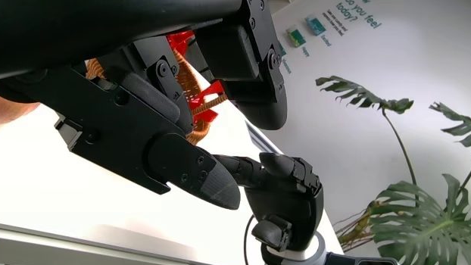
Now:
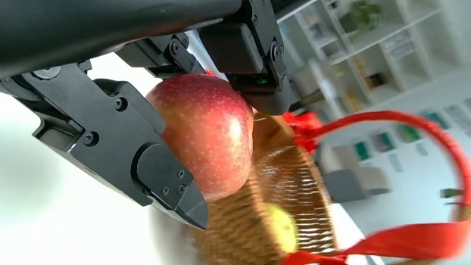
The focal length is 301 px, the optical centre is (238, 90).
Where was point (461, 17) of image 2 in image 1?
out of view
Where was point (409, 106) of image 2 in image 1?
[295, 15]
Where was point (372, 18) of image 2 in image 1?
out of view
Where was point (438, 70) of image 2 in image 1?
out of view
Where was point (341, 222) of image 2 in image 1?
[230, 111]
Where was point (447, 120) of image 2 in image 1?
[325, 23]
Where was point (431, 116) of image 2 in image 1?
[313, 21]
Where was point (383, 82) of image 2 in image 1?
out of view
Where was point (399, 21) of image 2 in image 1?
out of view
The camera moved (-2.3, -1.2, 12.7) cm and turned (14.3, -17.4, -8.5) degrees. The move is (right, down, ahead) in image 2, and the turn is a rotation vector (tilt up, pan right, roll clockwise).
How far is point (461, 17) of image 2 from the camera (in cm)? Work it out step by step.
Match in image 1: out of view, so can't triangulate
Estimated depth ≈ 320.6 cm
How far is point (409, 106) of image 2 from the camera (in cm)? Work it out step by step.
Match in image 1: (295, 15)
Lens distortion: small
With the camera's turn undone = (295, 15) rotated by (-14.3, 17.4, 8.5) degrees = (402, 105)
Parallax in x = 402 - 409 = -7 px, too small to triangulate
Estimated depth ≈ 355.5 cm
